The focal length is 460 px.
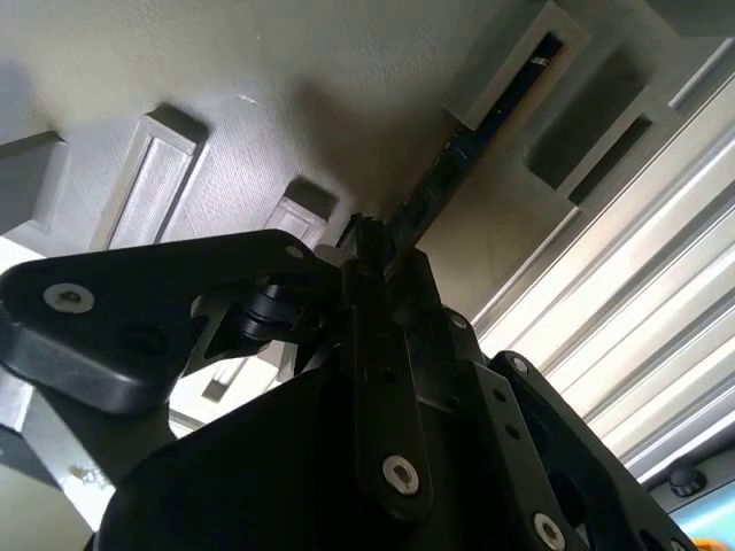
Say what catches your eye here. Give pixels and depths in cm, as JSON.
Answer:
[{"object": "ram", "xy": [458, 142], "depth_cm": 13.8}]

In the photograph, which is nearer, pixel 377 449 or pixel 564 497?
pixel 377 449

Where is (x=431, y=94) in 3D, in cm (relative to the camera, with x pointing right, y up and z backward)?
(2.0, 5.6, -14.1)

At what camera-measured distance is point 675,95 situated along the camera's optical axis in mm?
151

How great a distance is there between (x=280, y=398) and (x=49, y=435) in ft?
0.108

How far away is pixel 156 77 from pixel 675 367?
240 mm

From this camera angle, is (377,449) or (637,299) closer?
(377,449)

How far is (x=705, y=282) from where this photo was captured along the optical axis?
185 mm

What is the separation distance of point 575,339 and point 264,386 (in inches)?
5.50

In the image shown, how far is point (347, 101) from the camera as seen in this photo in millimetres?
141

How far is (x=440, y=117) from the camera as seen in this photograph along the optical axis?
14.4cm

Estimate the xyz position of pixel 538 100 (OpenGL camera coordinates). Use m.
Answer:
(0.047, 0.048, -0.124)

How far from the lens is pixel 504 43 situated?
130 millimetres

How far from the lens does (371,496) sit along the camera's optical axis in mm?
58

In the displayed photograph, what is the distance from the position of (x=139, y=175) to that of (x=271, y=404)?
0.345 feet

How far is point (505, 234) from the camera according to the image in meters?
0.165

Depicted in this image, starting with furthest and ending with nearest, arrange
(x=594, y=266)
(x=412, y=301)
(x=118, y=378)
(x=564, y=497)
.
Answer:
(x=594, y=266) → (x=412, y=301) → (x=564, y=497) → (x=118, y=378)

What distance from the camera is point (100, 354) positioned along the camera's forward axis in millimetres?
65
